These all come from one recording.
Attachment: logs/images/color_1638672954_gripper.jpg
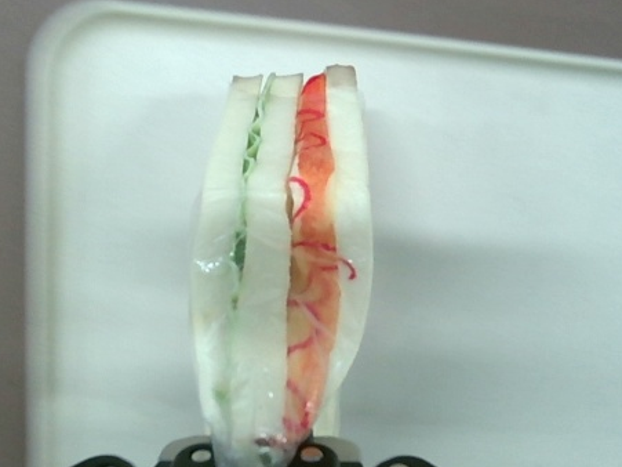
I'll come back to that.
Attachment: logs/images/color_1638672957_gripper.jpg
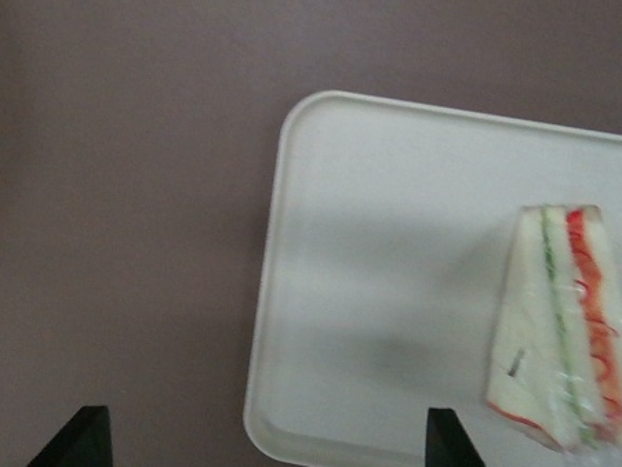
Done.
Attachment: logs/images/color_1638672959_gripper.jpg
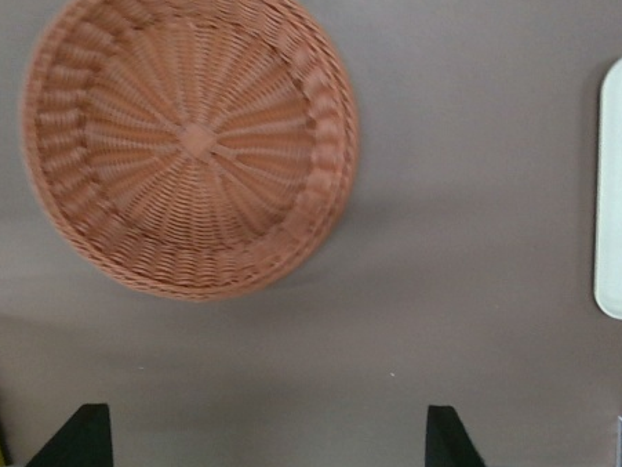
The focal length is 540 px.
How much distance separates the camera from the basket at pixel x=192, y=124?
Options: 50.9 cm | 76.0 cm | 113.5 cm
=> 50.9 cm
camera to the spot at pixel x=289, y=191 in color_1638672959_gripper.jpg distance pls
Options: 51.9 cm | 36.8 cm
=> 51.9 cm
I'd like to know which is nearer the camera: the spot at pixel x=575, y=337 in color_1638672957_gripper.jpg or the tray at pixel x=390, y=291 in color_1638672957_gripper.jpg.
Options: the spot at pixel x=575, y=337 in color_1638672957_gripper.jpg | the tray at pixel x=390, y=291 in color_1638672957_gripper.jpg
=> the spot at pixel x=575, y=337 in color_1638672957_gripper.jpg
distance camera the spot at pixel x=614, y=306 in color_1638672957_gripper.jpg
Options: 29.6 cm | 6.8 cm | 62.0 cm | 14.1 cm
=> 29.6 cm
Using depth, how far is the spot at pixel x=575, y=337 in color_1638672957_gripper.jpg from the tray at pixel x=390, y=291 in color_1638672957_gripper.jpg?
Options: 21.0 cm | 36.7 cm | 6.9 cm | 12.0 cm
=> 12.0 cm
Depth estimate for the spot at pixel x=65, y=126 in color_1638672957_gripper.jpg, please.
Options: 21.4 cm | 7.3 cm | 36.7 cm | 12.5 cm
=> 36.7 cm
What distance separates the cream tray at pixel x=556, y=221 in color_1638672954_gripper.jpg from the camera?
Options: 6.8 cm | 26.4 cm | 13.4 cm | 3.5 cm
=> 26.4 cm
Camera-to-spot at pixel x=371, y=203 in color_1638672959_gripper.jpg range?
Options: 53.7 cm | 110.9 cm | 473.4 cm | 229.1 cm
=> 53.7 cm
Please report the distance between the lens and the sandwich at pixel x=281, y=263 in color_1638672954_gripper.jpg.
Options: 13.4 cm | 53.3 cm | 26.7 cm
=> 13.4 cm
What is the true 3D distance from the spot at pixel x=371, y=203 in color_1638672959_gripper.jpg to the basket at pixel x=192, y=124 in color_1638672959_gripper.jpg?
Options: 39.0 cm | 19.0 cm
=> 19.0 cm
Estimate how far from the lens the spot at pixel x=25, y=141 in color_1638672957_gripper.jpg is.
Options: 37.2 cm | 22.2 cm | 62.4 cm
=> 37.2 cm
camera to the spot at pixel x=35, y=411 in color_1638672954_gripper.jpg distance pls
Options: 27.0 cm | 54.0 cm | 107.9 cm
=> 27.0 cm
